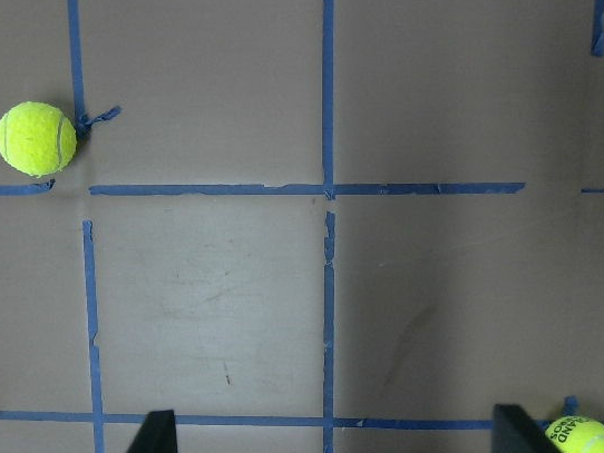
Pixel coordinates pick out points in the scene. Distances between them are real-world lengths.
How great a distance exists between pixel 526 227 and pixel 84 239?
434 millimetres

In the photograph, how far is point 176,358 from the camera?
0.526m

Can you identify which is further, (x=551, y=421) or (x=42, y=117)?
(x=551, y=421)

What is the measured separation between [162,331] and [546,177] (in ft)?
1.330

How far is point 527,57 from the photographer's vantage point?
1.569ft

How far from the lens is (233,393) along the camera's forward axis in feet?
1.736

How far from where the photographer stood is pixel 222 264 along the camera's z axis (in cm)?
51.2

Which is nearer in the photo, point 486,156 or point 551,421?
point 486,156

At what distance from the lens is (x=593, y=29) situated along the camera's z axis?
1.553 ft

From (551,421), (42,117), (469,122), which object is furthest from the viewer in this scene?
(551,421)

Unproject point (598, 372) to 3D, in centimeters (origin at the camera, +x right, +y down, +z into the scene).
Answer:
(29.5, 14.5, 51.5)

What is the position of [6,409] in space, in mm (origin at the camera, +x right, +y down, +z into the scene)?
(-315, 195, 539)

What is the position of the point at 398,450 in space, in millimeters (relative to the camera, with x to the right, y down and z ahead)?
(100, 232, 532)

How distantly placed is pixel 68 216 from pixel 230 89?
0.672ft

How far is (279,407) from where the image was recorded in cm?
52.9

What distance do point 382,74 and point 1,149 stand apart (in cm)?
35.0

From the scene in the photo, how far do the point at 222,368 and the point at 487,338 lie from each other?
268 millimetres

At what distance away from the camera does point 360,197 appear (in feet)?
1.639

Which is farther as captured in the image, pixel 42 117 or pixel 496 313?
pixel 496 313

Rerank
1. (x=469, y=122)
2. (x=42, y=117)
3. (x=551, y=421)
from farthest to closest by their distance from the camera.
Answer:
(x=551, y=421) > (x=469, y=122) > (x=42, y=117)

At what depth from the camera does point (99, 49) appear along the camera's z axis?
488 mm

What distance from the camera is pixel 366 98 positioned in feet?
1.600

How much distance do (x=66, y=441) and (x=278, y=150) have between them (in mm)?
382
